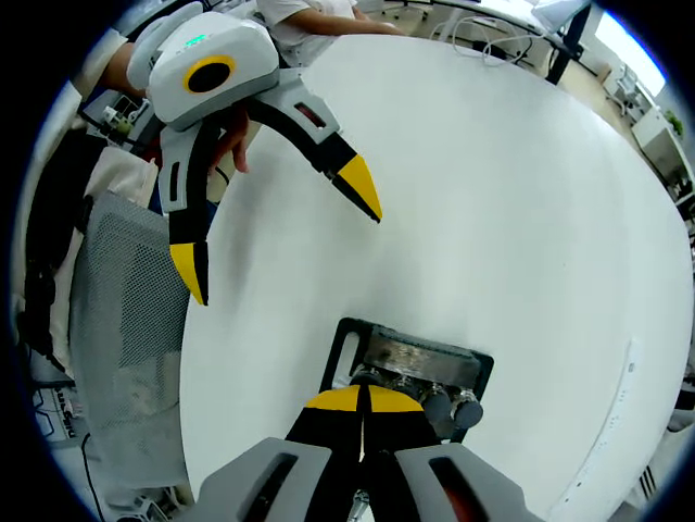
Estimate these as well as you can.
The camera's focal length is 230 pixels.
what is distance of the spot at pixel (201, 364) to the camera 205 mm, roughly.
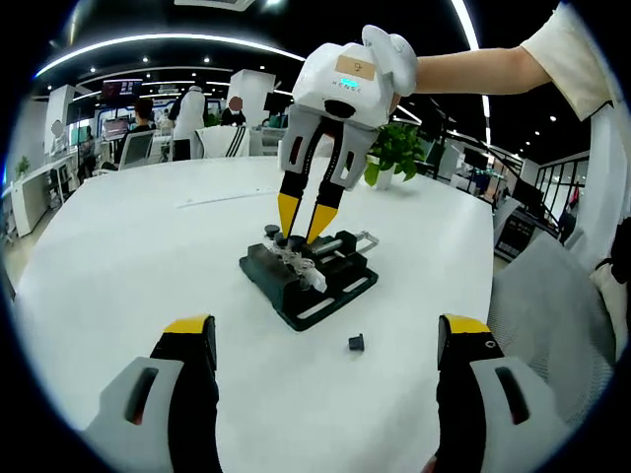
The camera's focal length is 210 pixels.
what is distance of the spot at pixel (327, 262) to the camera 273 mm, roughly.
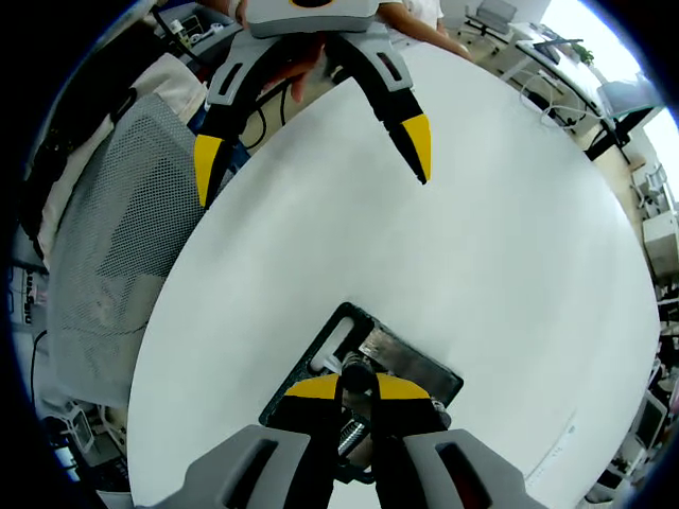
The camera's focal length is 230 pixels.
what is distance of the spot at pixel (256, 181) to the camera 214 mm, roughly.
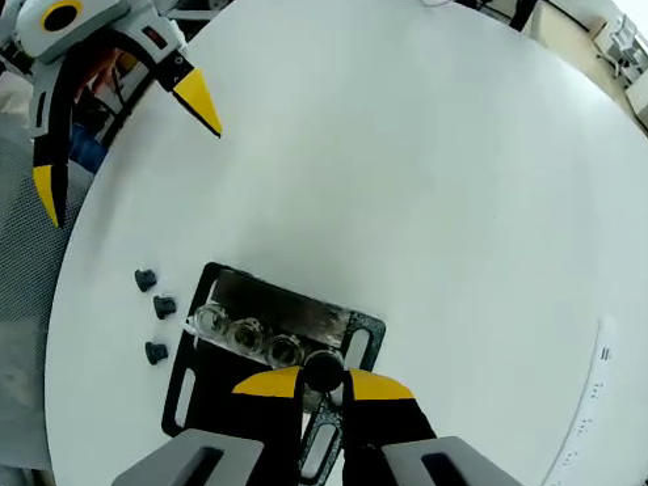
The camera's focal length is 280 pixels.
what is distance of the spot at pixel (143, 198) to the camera 213 mm, roughly.
